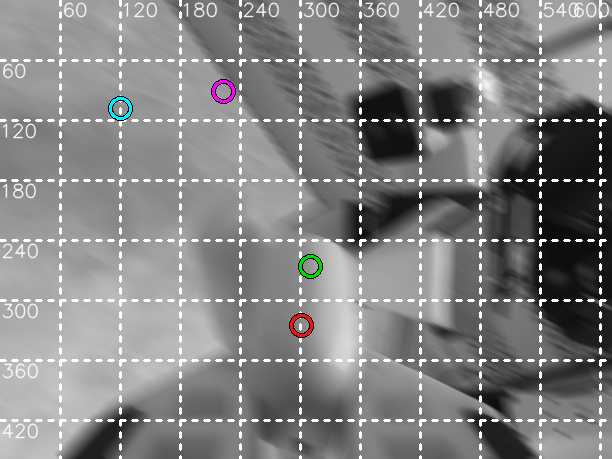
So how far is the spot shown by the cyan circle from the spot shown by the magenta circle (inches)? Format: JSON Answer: {"result_in": 8.1}
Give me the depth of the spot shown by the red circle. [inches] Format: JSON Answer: {"result_in": 2.5}
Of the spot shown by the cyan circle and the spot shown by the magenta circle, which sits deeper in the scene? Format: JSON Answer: {"result": "spot shown by the magenta circle"}
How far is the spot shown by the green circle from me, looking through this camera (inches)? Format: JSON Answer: {"result_in": 2.8}
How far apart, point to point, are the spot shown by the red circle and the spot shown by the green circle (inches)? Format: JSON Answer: {"result_in": 0.5}
